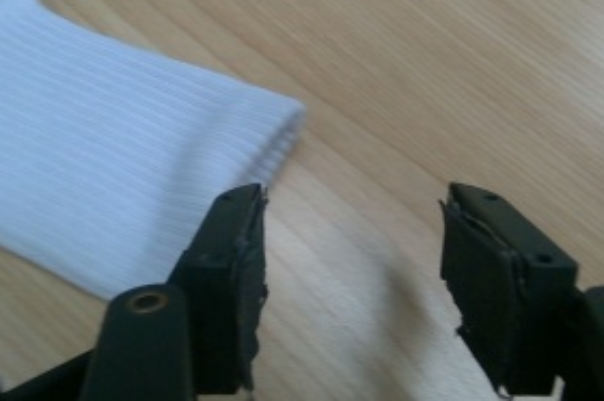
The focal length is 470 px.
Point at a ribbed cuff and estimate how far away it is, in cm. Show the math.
Location: (74, 139)
Opposite edges: (30, 257), (131, 48)
Size in pixels = √((131 − 30)² + (257 − 48)²) = 232 px
Actual size ≈ 6.8 cm
Distance from the camera = focal length × actual size / size in pixels = 470 × 6.8 / 232 = 13.8 cm
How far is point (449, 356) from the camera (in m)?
0.120
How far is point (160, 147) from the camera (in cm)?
13.1
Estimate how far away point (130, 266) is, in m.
0.119
